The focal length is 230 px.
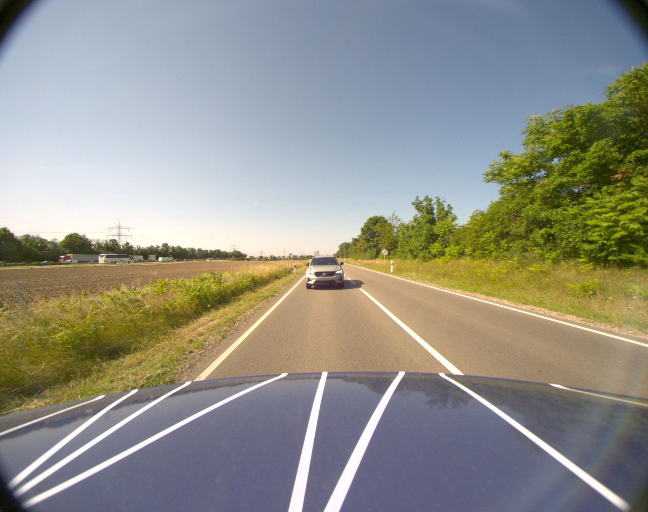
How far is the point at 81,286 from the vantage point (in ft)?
48.2

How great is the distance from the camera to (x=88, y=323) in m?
4.68

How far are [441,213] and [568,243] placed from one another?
11.8 metres

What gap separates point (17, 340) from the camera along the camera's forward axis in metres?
3.36

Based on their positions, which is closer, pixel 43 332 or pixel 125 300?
pixel 43 332

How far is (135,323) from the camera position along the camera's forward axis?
4938 mm

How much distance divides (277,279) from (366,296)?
32.9 feet

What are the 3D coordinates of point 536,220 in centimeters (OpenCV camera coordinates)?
(969, -176, 1043)

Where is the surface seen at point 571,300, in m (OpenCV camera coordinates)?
(7.66, 1.32, 7.08)

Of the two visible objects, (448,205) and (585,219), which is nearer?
(585,219)

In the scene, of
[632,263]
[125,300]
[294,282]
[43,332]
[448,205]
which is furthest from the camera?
[448,205]

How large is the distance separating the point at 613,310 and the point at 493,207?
969 cm

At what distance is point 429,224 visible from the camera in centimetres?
2083

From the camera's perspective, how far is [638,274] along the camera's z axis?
697 cm

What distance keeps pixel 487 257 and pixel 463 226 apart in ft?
12.8

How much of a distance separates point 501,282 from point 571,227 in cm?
323

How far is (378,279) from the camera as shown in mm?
15454

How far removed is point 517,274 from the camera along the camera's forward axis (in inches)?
415

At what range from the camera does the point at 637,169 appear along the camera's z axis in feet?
28.3

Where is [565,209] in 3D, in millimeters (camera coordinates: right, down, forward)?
(9846, -2010, 9323)

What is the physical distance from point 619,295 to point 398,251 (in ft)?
88.1

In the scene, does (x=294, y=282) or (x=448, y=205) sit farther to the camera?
(x=448, y=205)

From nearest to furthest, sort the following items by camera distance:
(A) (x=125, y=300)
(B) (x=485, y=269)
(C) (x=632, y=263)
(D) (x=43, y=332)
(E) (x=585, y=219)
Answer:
1. (D) (x=43, y=332)
2. (A) (x=125, y=300)
3. (C) (x=632, y=263)
4. (E) (x=585, y=219)
5. (B) (x=485, y=269)
